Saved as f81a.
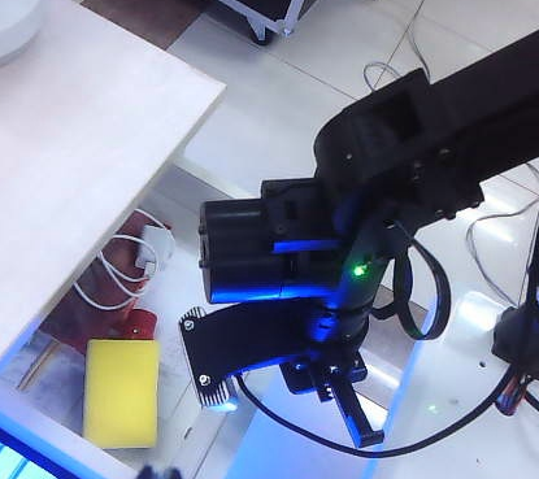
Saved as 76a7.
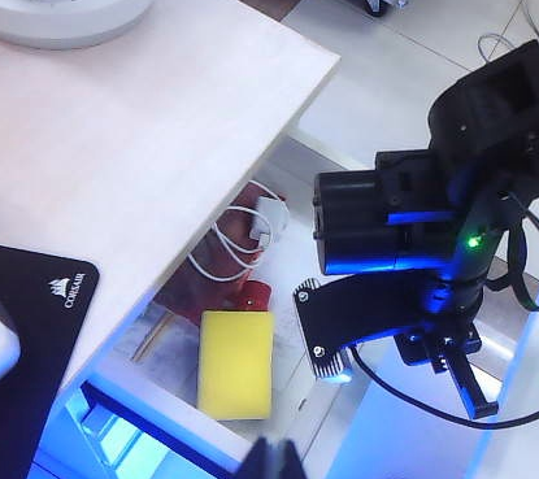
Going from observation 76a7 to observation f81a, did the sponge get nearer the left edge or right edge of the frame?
left edge

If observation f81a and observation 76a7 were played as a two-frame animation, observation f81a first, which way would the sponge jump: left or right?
right

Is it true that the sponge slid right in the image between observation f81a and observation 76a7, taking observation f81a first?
yes

